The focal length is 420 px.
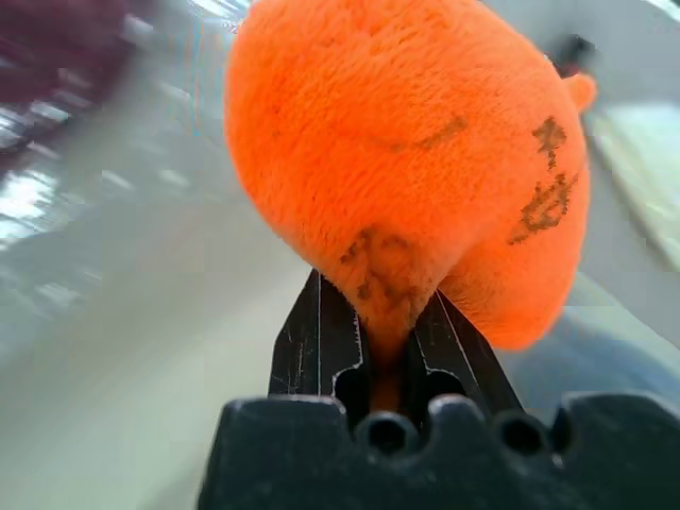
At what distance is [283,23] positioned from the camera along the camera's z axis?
0.212 ft

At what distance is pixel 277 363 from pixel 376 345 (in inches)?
0.66

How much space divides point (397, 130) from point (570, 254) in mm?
56

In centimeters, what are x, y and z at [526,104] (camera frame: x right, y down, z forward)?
(3.2, -2.5, 7.1)

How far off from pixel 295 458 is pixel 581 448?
3.6 centimetres

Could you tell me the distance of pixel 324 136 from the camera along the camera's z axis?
0.07 m

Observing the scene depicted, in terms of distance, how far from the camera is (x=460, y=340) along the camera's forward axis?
2.66 inches

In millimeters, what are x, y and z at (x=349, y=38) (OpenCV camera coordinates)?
(2, -33, 64)

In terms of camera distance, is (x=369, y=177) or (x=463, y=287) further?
(x=463, y=287)

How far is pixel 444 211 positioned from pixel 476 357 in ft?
0.08

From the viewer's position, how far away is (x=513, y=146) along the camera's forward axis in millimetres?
70

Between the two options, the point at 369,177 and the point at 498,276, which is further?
the point at 498,276

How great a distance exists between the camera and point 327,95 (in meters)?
0.06

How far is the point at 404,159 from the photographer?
65 millimetres

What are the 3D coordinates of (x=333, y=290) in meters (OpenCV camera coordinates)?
(0.000, 0.007, 0.076)

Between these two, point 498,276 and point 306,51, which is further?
point 498,276

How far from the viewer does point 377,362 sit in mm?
71

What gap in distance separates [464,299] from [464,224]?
0.03m

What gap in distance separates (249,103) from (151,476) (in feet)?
0.42

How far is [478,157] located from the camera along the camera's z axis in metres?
0.07

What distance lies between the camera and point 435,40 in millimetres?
65
